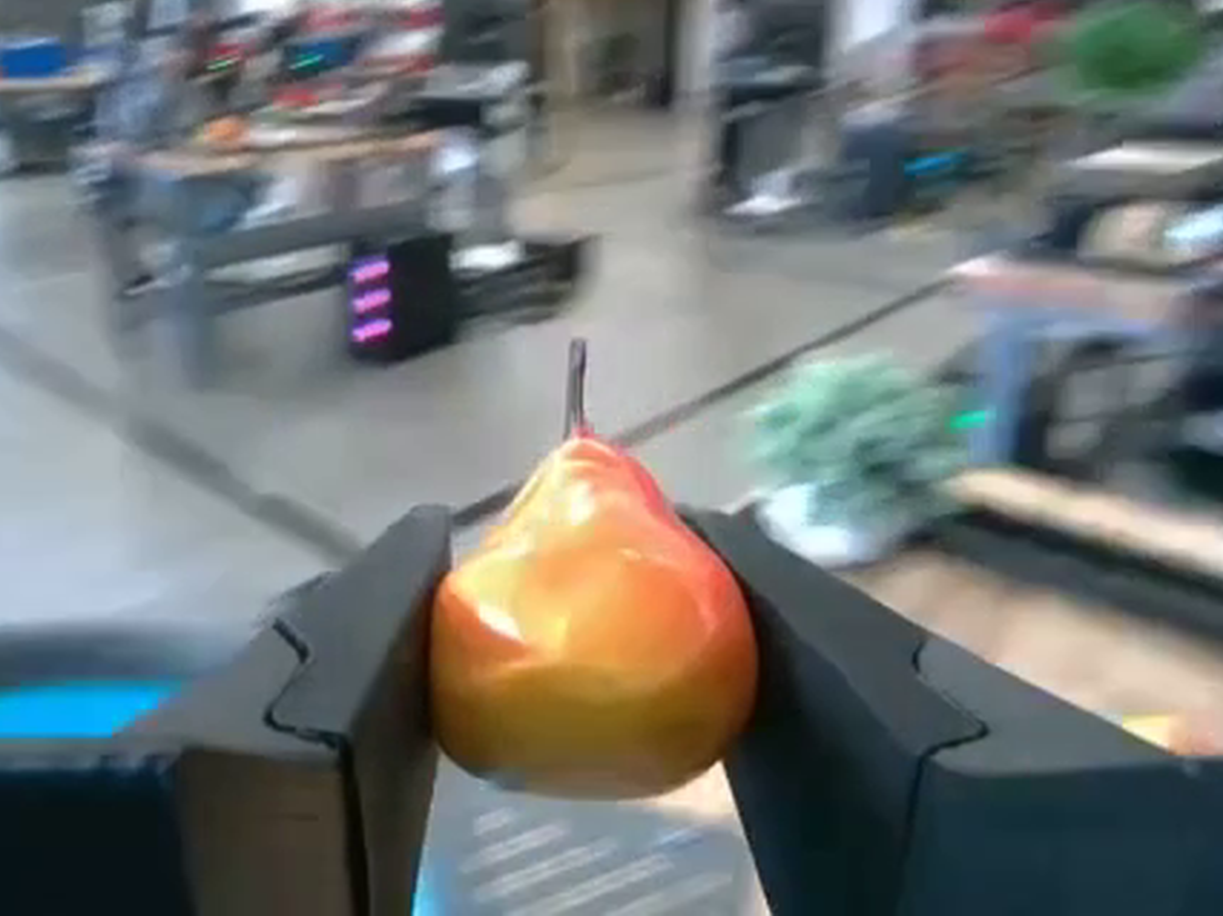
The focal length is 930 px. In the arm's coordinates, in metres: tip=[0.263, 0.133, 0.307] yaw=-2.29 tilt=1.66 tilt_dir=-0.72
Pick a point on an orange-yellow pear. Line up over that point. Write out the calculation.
Orange-yellow pear: pixel (587, 636)
Spot straight below the gripper: (570, 568)
Offset right in the image ~ -0.001 m
Offset up in the image ~ -0.029 m
Image right, in the arm's axes = (cos(yaw), sin(yaw)) = (cos(-2.29), sin(-2.29)) = (-0.659, -0.752)
Image up, in the arm's axes = (-sin(yaw), cos(yaw)) = (0.752, -0.659)
Move = offset right * image right + offset up * image up = -0.001 * (-0.659, -0.752) + (-0.029) * (0.752, -0.659) = (-0.021, 0.020) m
Goal = tip + move = (0.263, 0.133) + (-0.021, 0.020) = (0.242, 0.153) m
Length of the move = sqrt((-0.021)**2 + 0.020**2) = 0.029 m
Lined up already (within 0.02 m)? 0.029 >= 0.02, so no
